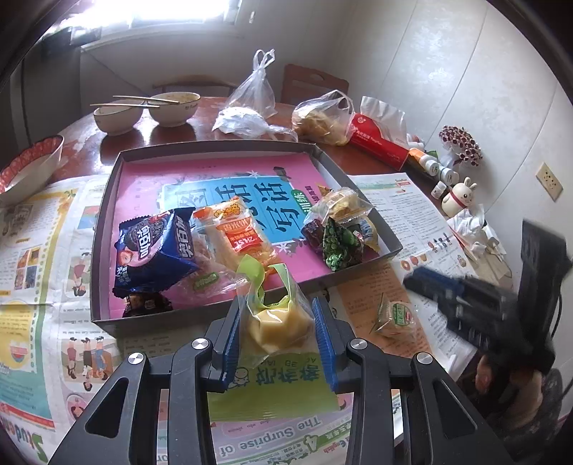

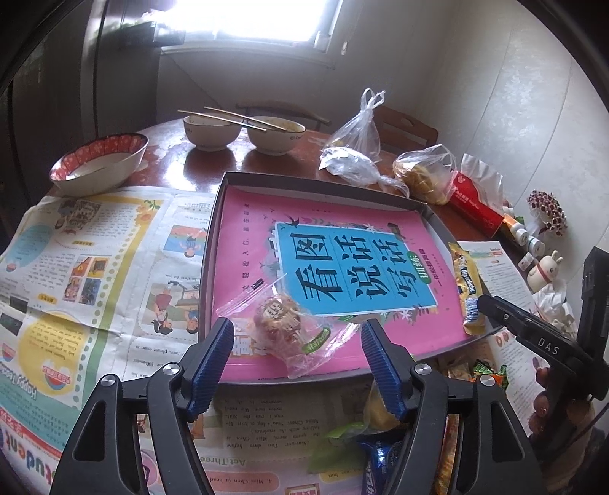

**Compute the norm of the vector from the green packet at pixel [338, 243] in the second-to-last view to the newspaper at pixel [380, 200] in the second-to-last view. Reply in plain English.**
A string stretched from the green packet at pixel [338, 243] in the second-to-last view to the newspaper at pixel [380, 200] in the second-to-last view would measure 23.6 cm.

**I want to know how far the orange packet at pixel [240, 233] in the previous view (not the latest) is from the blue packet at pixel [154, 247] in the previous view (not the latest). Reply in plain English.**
The distance separating the orange packet at pixel [240, 233] in the previous view (not the latest) and the blue packet at pixel [154, 247] in the previous view (not the latest) is roughly 8.0 cm.

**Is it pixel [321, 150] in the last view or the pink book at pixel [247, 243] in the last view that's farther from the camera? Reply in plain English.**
Between pixel [321, 150] in the last view and the pink book at pixel [247, 243] in the last view, the greater distance from the camera belongs to pixel [321, 150] in the last view.

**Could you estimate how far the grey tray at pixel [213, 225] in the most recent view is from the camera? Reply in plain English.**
From where the picture was taken, the grey tray at pixel [213, 225] in the most recent view is about 19.6 cm away.

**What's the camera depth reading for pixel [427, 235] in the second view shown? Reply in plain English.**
The estimated depth of pixel [427, 235] in the second view shown from the camera is 30.7 cm.

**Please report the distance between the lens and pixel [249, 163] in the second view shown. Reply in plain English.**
The depth of pixel [249, 163] in the second view shown is 37.2 cm.

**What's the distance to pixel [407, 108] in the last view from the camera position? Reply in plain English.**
Pixel [407, 108] in the last view lies at roughly 111.3 cm from the camera.

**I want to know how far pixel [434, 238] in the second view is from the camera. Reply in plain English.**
Pixel [434, 238] in the second view is at a depth of 30.3 cm.

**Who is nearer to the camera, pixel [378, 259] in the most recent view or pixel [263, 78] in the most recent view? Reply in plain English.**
Comparing pixel [378, 259] in the most recent view with pixel [263, 78] in the most recent view, the nearer to the camera is pixel [378, 259] in the most recent view.

